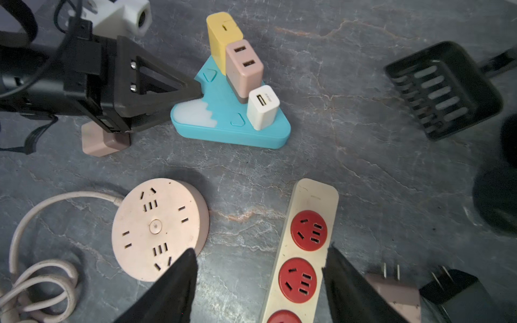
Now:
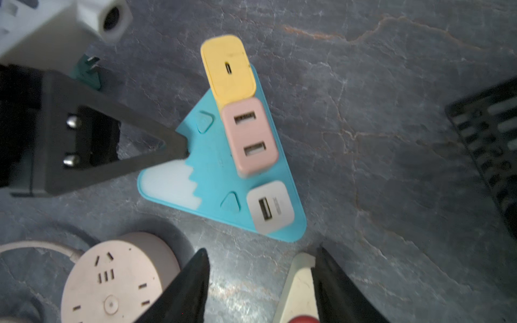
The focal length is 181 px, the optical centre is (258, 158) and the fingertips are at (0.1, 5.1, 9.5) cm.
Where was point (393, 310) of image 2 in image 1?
[367, 212]
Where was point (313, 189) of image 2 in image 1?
[305, 136]
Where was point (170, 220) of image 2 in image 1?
[195, 169]
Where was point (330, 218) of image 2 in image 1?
[318, 154]
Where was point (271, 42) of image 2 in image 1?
[267, 38]
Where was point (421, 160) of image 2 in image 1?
[376, 110]
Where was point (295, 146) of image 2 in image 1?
[290, 107]
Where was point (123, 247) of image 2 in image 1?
[163, 182]
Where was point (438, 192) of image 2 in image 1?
[389, 130]
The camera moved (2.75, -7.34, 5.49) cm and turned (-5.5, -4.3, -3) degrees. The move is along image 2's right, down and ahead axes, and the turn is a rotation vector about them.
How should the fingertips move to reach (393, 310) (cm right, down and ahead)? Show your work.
Same point in image 1: (367, 212)
Lens distortion: small
Without the rotation = (367, 212) rotated by (5.5, 4.3, 3) degrees = (381, 202)
Shift in y = 202 - 310 = -108 px
Pixels from centre = 202 - 158 = 44 px
Depth = (focal length * move down - pixels from centre * move ahead) / shift = (181 * (-7.34) - 44 * 5.49) / (-108) = (-1328.54 - 241.56) / (-108) = -1570.1 / (-108) = 14.5 cm
Right of the camera: about 10.8 cm
Down from the camera: about 11.4 cm
Offset = (right, down, depth) - fingertips = (10.8, 11.4, 14.5) - (0.1, 5.1, 9.5) = (10.7, 6.3, 5.0) cm
Between the fingers? no
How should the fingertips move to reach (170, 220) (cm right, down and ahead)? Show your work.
Same point in image 1: (195, 169)
Lens distortion: small
Without the rotation = (195, 169) rotated by (5.5, 4.3, 3) degrees = (210, 149)
Shift in y = 149 - 220 = -71 px
Pixels from centre = 149 - 158 = -9 px
Depth = (focal length * move down - pixels from centre * move ahead) / shift = (181 * (-7.34) - (-9) * 5.49) / (-71) = (-1328.54 - (-49.41)) / (-71) = -1279.13 / (-71) = 18.0 cm
Right of the camera: about -8.8 cm
Down from the camera: about 5.8 cm
Offset = (right, down, depth) - fingertips = (-8.8, 5.8, 18.0) - (0.1, 5.1, 9.5) = (-8.9, 0.7, 8.5) cm
Between the fingers? no
